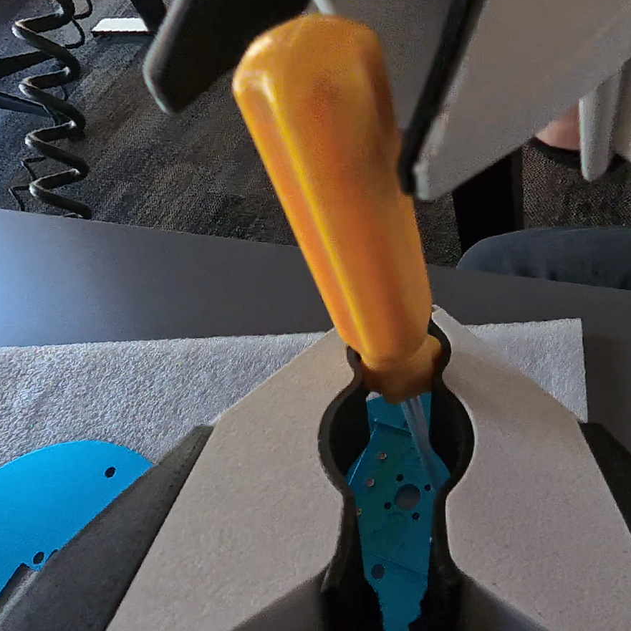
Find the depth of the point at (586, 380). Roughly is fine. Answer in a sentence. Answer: The camera is 19 cm from the point at (586, 380).
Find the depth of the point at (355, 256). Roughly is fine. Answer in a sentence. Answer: The camera is 8 cm from the point at (355, 256).
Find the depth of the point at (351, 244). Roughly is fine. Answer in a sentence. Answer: The camera is 8 cm from the point at (351, 244).
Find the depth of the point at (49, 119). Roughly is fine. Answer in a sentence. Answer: The camera is 201 cm from the point at (49, 119).
